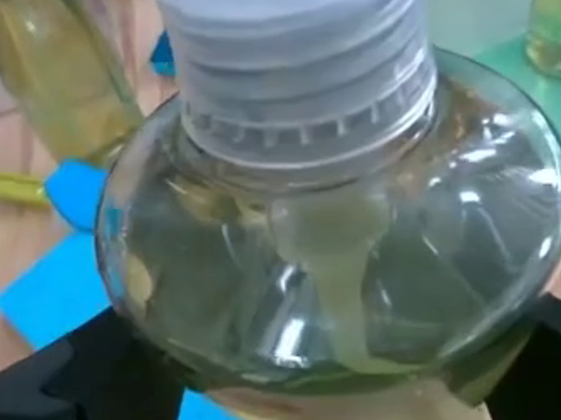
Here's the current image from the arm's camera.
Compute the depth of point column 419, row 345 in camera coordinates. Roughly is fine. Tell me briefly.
Around 6 centimeters.
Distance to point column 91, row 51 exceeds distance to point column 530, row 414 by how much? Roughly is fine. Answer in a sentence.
I'd say 26 centimeters.
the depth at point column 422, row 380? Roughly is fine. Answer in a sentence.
The depth is 7 centimeters.
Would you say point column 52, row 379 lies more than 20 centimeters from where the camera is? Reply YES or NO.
NO
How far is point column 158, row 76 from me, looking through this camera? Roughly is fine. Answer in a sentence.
The camera is 46 centimeters from point column 158, row 76.
